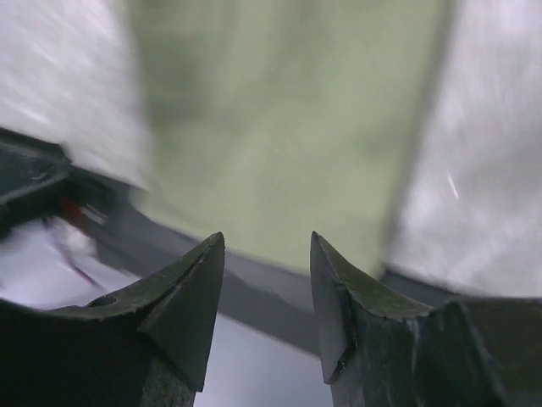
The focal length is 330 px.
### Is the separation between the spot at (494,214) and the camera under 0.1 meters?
Nope.

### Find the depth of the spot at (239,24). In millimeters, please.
256

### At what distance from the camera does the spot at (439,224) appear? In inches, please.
9.3

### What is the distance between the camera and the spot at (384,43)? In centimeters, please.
21.5

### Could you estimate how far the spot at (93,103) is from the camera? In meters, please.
0.362

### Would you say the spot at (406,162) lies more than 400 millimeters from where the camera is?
Nope.

